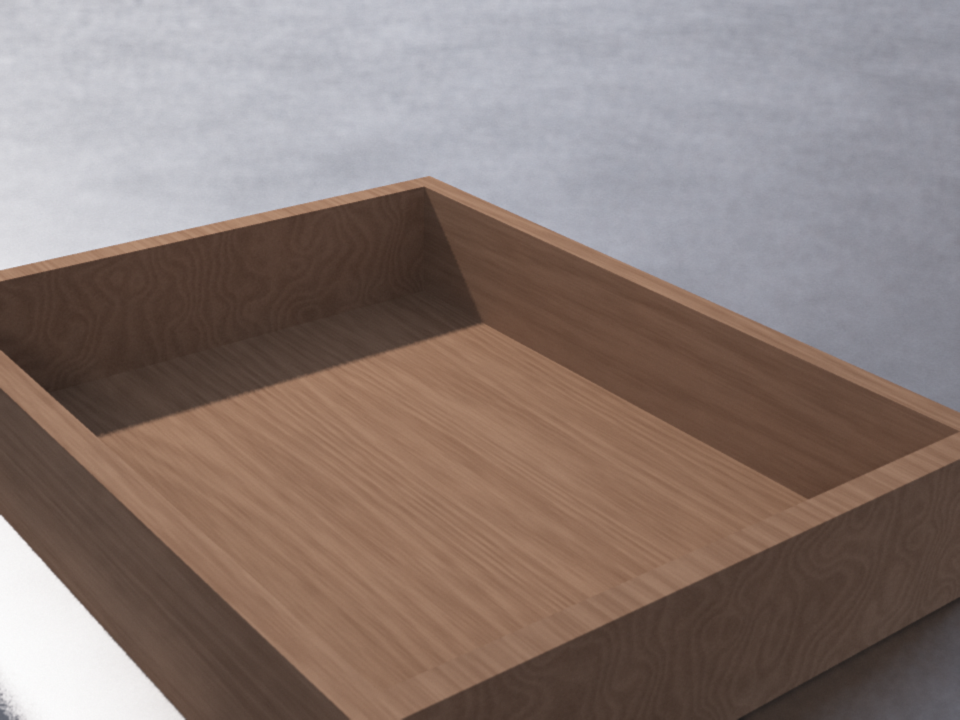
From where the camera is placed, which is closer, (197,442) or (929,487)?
(929,487)

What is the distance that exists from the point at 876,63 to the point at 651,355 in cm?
39.9

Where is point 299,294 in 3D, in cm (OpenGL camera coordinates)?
(-4.9, 1.8, -40.6)

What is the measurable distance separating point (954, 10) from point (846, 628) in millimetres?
620

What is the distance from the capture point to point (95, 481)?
269 mm

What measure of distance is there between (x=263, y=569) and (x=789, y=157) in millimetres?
335

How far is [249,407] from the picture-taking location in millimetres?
364

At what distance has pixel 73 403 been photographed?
364 millimetres

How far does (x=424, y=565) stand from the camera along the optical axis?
0.302 metres

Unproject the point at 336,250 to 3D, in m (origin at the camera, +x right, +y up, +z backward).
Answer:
(-0.039, 0.030, -0.408)

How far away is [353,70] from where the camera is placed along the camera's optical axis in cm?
67.2

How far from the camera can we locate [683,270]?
46.0cm

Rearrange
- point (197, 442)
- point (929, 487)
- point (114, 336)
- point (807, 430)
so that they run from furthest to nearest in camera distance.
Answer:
point (114, 336) → point (197, 442) → point (807, 430) → point (929, 487)

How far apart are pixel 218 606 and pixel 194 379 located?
0.147 metres

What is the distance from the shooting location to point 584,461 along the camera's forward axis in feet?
1.125

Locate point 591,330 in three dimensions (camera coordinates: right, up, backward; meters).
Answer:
(0.028, 0.007, -0.375)

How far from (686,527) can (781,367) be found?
1.63 inches

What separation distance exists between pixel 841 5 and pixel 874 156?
28.1 centimetres

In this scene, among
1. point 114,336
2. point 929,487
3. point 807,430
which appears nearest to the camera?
point 929,487

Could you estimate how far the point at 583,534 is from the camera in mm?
314

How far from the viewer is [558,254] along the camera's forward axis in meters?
0.378
